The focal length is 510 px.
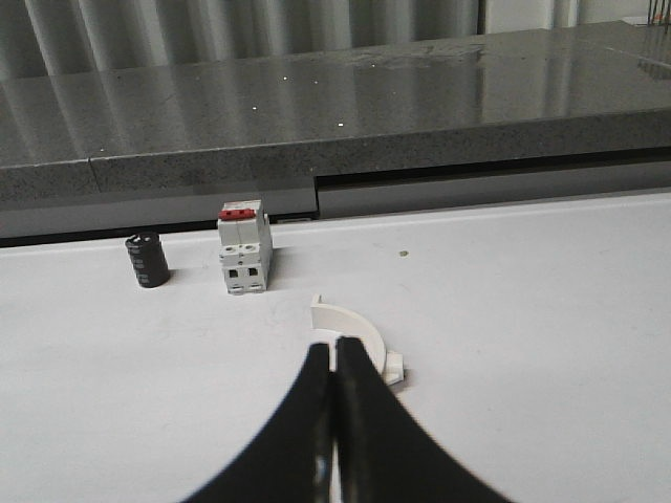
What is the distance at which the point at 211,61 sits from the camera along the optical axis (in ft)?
3.336

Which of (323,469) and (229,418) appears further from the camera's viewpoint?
(229,418)

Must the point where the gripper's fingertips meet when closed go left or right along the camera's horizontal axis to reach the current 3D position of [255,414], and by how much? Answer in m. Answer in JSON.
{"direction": "left", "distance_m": 0.053}

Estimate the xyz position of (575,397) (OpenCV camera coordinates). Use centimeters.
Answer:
(15.3, 10.0, 32.7)

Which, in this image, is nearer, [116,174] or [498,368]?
[498,368]

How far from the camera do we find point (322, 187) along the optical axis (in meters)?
0.570

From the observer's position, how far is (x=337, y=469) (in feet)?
0.309

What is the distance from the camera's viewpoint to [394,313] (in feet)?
1.379

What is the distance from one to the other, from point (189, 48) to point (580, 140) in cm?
84.5

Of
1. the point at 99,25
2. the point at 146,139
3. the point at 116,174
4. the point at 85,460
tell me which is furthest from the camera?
the point at 99,25

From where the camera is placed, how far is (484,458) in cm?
29.5

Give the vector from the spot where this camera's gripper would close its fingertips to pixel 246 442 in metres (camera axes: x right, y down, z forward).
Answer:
(-0.056, 0.094, 0.205)

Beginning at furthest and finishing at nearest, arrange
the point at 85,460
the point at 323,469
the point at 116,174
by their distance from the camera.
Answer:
the point at 116,174 > the point at 85,460 > the point at 323,469

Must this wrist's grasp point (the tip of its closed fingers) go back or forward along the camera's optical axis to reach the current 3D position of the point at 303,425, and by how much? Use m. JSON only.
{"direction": "back", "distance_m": 0.038}

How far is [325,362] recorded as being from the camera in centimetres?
10.1

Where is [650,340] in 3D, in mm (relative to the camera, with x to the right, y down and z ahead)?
(224, 71, 367)

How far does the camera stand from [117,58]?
108.7 centimetres

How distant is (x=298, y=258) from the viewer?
1.682 ft

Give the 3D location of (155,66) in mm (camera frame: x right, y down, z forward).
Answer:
(-350, -343, 1032)

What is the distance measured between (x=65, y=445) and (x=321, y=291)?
0.221m

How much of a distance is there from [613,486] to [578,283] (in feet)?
0.637

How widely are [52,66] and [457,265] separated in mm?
1003

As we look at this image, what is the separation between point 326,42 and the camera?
107.6 cm

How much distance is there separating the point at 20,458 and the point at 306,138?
361 mm

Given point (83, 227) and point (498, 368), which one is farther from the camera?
point (83, 227)

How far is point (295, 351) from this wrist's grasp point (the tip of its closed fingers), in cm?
28.2

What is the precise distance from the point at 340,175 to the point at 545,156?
0.734ft
